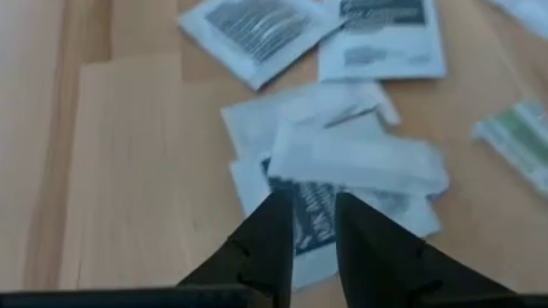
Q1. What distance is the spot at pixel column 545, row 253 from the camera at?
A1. 0.124 m

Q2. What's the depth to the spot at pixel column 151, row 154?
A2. 0.150 m

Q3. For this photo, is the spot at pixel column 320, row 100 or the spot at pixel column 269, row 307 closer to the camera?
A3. the spot at pixel column 269, row 307

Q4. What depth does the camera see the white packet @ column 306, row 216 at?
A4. 0.134 m

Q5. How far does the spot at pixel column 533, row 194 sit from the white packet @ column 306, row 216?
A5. 0.076 m

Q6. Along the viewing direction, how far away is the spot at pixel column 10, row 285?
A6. 0.130 m

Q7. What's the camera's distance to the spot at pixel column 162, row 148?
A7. 0.151 m

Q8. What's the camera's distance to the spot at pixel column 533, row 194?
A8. 0.133 m

